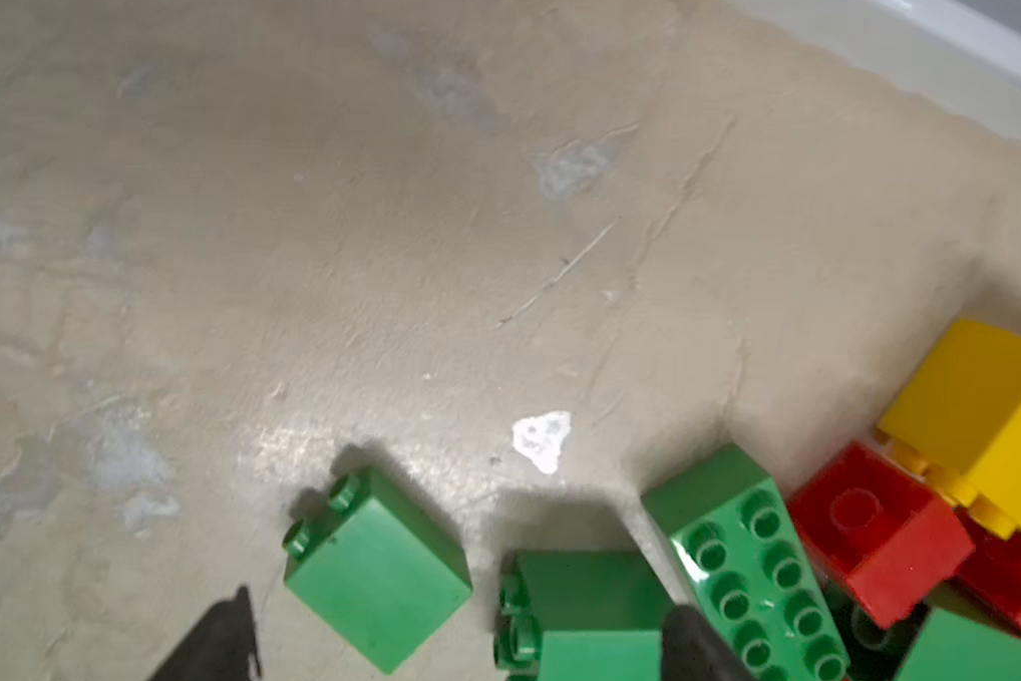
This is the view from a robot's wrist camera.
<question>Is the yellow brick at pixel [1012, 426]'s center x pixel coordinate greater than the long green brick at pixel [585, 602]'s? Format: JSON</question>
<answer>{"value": "yes"}</answer>
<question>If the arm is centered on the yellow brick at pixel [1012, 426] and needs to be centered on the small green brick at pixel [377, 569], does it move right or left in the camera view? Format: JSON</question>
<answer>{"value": "left"}</answer>
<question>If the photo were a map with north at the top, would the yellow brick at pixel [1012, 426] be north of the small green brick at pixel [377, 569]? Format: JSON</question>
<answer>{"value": "yes"}</answer>
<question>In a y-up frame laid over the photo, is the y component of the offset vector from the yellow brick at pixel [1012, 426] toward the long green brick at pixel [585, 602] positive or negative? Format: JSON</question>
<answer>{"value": "negative"}</answer>
